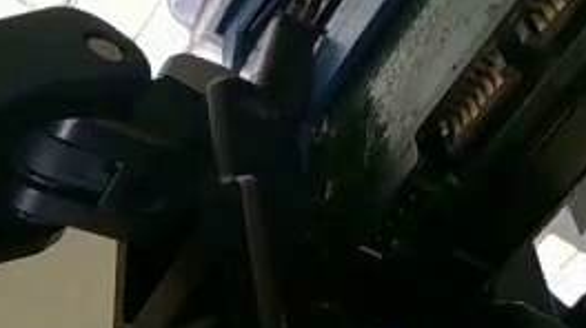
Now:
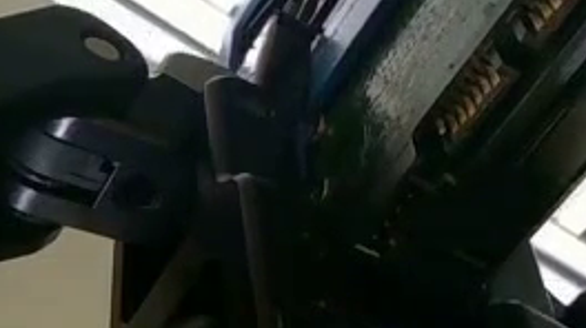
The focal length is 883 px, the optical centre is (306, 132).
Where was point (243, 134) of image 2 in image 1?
on the gripper
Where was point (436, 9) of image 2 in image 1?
moved
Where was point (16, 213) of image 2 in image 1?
on the gripper
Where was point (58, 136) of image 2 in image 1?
moved
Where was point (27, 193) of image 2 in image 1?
on the gripper
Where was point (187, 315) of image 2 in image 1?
on the gripper
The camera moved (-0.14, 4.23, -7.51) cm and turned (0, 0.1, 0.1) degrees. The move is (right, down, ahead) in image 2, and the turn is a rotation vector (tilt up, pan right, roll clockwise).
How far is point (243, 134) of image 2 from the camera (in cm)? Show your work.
In image 1: it moves with the camera, so can't triangulate
Depth ≈ 11.6 cm
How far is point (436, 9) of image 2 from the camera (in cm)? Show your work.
In image 1: it moved, so can't triangulate
Depth ≈ 11.5 cm
